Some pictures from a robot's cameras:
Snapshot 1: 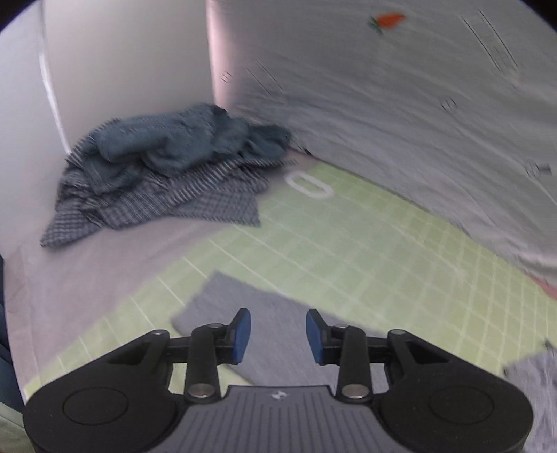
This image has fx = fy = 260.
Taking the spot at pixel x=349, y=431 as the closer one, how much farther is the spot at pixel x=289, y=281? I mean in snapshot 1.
28.5 centimetres
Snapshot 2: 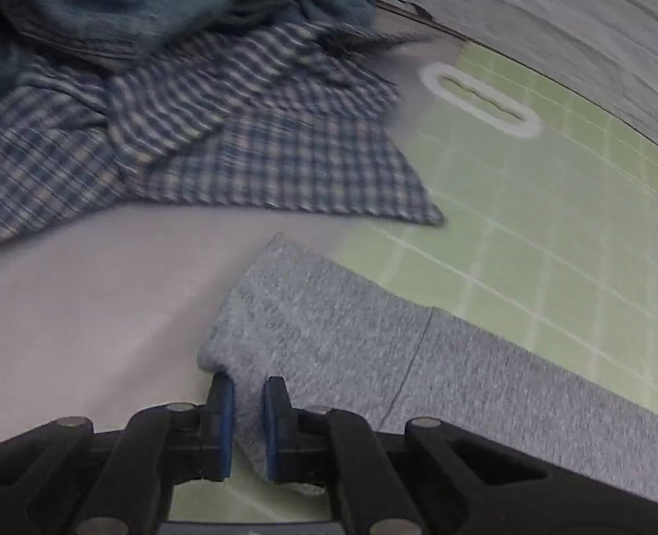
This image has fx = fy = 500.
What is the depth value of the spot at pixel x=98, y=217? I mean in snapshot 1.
40.6 centimetres
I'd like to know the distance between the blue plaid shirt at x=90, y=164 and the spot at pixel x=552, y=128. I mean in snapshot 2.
32.4 centimetres
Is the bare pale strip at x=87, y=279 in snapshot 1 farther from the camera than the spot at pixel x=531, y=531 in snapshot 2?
yes
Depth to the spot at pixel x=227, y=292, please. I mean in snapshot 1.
32.0 centimetres
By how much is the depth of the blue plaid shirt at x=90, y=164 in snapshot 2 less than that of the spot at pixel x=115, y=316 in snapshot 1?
7.4 centimetres
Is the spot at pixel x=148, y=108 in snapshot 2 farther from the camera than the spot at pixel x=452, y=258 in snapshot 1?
no
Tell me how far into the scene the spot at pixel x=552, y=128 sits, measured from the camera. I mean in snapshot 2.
35.0 centimetres
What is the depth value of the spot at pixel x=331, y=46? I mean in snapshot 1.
37.5 centimetres
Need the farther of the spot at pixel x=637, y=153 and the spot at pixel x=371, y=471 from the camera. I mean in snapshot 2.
the spot at pixel x=637, y=153
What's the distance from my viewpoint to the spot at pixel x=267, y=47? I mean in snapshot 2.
27.3 centimetres
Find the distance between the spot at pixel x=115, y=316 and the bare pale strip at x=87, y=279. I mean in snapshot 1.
10.2 centimetres
